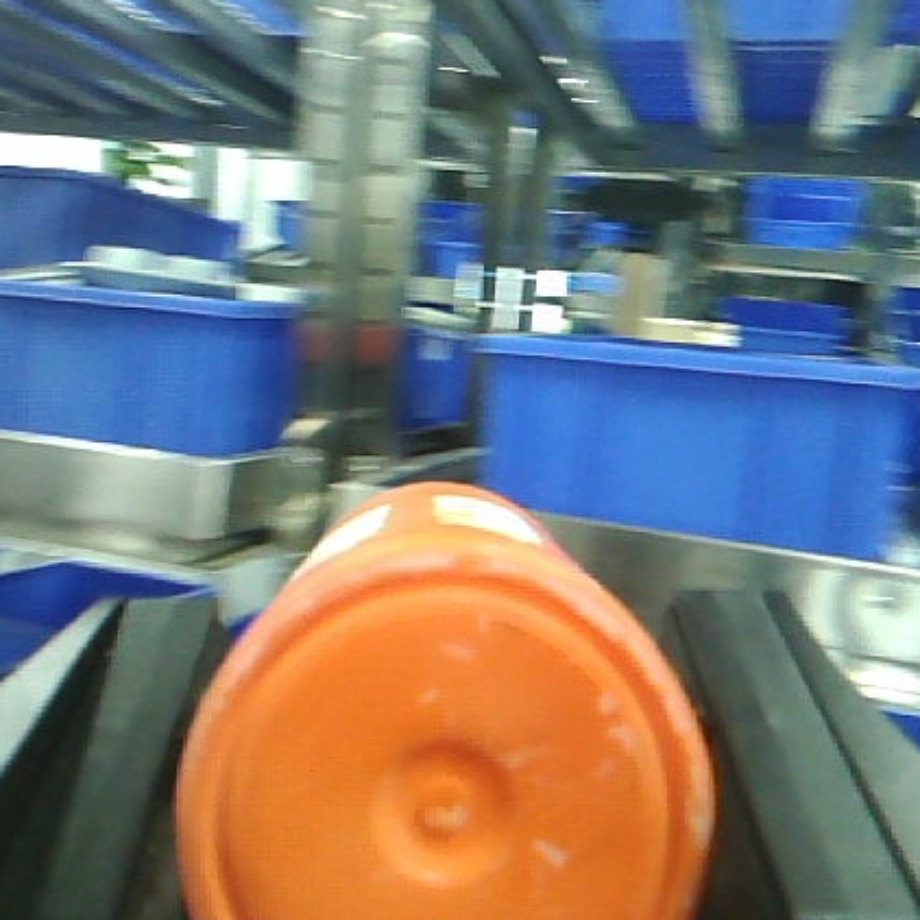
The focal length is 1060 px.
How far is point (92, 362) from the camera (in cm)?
107.6
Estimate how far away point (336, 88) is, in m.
0.943
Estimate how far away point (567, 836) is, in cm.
8.9
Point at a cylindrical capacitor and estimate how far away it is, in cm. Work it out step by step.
Location: (443, 820)
Endpoints: (199, 705), (692, 705)
Apparent size = 692 - 199 = 493 px
Real size ≈ 4.2 cm
Depth = focal length × real size / apparent size = 1060 × 4.2 / 493 = 9.0 cm
